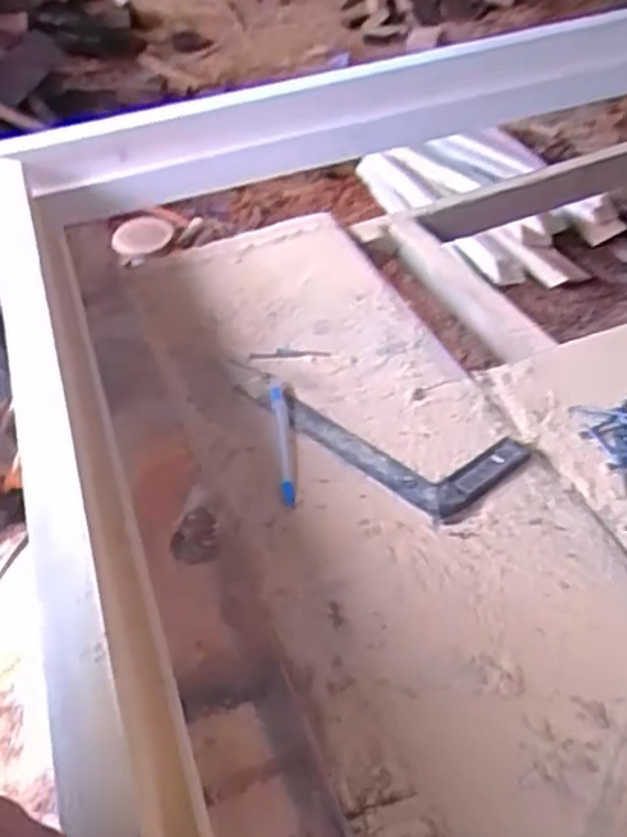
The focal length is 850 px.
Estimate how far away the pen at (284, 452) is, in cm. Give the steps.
Edges: (278, 381), (292, 508)
True size across the line of sight: about 10.4 cm
Apparent size = sqrt((292 - 278)^2 + (508 - 381)^2) = 128 px
Depth = focal length * true size / apparent size = 850 * 10.4 / 128 = 69.1 cm
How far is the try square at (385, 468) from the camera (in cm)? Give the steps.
Edges: (287, 406), (533, 453)
True size across the line of sight: about 20.6 cm
Apparent size = sqrt((533 - 287)^2 + (453 - 406)^2) = 250 px
Depth = focal length * true size / apparent size = 850 * 20.6 / 250 = 70.0 cm
